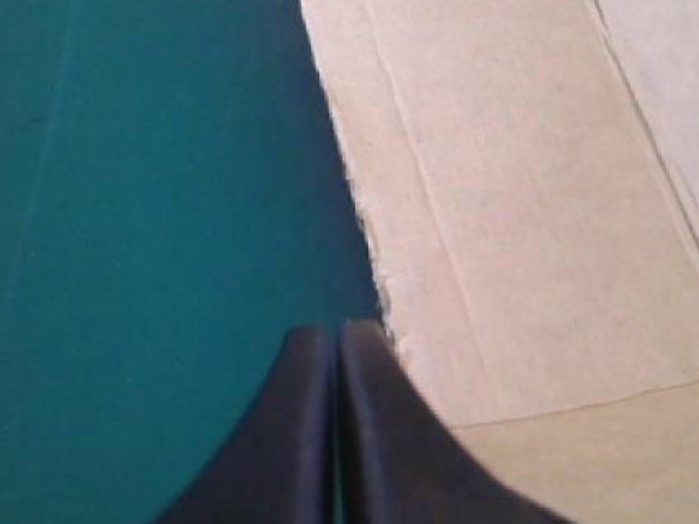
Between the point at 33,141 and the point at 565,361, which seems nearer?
the point at 565,361

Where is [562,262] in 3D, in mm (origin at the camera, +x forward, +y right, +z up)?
(241, 62, 0)

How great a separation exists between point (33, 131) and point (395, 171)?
14.1cm

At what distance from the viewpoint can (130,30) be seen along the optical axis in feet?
1.005

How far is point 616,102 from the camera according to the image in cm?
25.5

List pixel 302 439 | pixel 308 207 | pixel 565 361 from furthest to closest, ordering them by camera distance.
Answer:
pixel 308 207 → pixel 565 361 → pixel 302 439

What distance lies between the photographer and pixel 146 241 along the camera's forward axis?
273 mm

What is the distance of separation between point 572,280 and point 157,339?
0.421ft

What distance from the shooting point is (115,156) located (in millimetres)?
288

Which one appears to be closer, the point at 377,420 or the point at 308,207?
the point at 377,420

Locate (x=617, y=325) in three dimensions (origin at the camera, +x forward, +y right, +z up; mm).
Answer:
(233, 75, -17)

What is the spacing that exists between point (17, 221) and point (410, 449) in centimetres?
24.0

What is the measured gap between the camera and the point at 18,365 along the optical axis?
268 millimetres

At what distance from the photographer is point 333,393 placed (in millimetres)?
100

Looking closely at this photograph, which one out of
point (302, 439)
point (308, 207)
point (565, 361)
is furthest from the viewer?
point (308, 207)

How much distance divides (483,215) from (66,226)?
0.144 m

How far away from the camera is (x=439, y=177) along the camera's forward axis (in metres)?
0.257

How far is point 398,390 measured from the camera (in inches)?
3.81

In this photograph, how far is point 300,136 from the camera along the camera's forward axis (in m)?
0.274

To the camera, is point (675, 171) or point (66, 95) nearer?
point (675, 171)

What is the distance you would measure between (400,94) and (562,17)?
60 mm

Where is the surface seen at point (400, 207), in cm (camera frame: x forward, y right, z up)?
(25.4, 1.6, 1.7)

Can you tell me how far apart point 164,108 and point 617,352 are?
173mm
